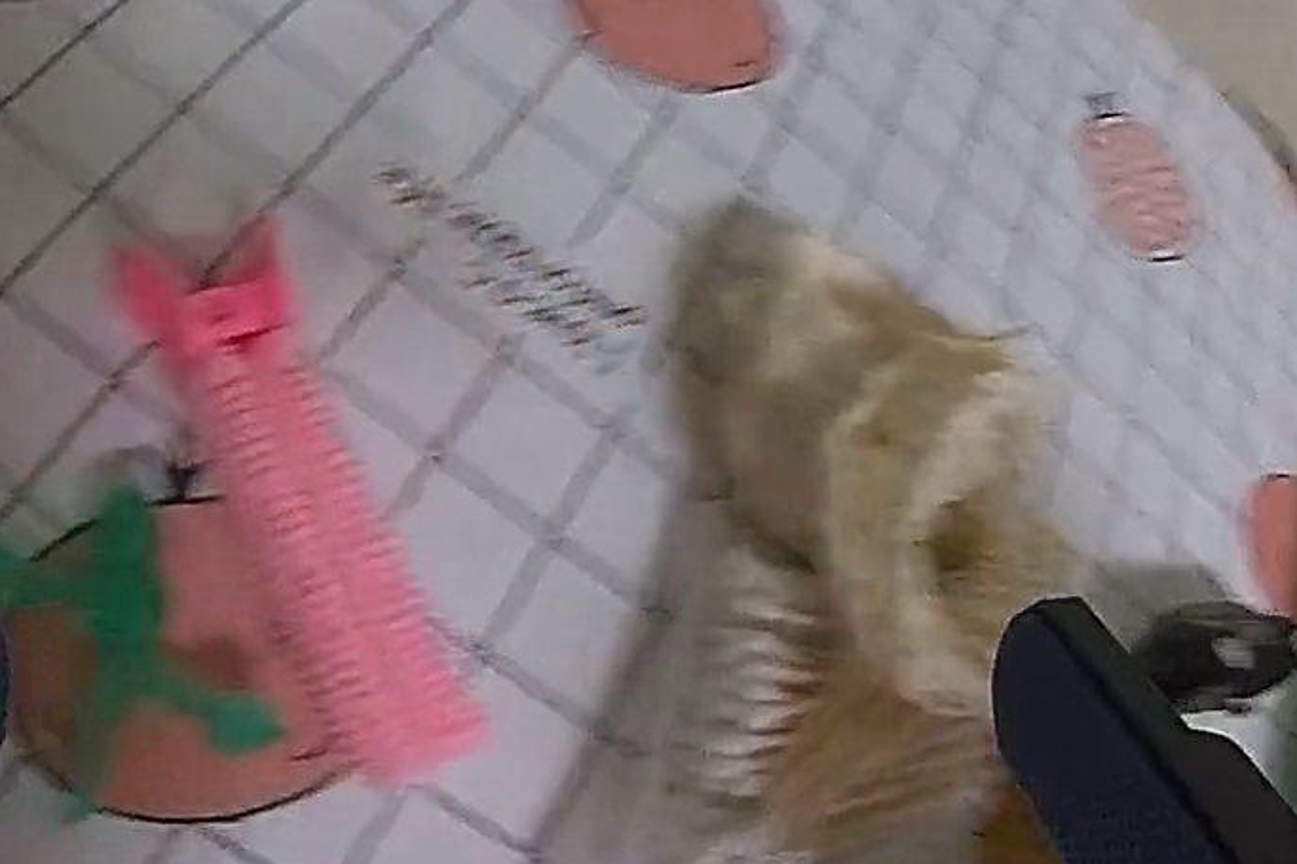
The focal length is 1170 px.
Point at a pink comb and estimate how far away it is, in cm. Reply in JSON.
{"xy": [367, 650], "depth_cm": 18.6}
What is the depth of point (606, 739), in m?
0.217
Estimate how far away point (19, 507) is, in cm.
19.5
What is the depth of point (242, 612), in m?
0.202
